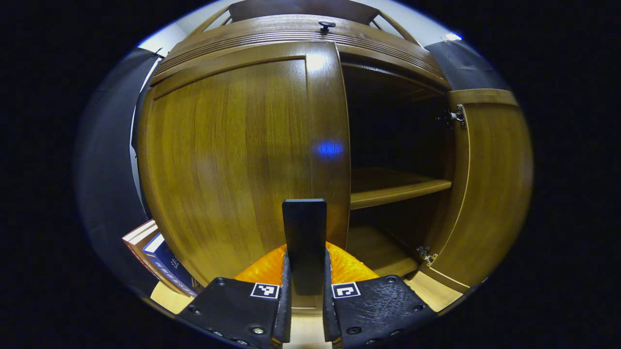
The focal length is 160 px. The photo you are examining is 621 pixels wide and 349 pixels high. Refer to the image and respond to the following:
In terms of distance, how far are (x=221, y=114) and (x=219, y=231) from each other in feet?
0.446

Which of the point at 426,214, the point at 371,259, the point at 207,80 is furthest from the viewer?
the point at 371,259

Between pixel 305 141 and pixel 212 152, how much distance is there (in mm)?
84

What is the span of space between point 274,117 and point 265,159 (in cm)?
4.0

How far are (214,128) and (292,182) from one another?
8.8cm

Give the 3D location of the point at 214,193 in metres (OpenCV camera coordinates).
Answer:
(-0.091, 0.018, 0.128)

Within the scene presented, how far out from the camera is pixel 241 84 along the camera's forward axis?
0.104 m

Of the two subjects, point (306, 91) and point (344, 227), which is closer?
point (306, 91)

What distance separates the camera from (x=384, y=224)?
1.663ft

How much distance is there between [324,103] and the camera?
112mm

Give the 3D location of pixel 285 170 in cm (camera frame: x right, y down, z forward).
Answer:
(-2.0, -0.5, 12.5)

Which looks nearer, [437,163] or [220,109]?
[220,109]

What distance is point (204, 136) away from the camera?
0.112 metres

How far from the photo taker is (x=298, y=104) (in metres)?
0.114

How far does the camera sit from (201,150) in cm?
11.6

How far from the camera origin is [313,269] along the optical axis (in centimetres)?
10.4

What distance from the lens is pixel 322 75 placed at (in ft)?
0.350

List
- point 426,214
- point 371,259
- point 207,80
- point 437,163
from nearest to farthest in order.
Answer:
1. point 207,80
2. point 437,163
3. point 426,214
4. point 371,259

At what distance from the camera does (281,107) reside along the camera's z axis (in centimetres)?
11.3

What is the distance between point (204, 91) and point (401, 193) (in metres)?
0.280

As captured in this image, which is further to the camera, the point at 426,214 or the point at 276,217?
the point at 426,214

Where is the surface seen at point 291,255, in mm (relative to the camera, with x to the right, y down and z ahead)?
(-14, 68, 102)

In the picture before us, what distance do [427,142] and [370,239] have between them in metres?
0.391
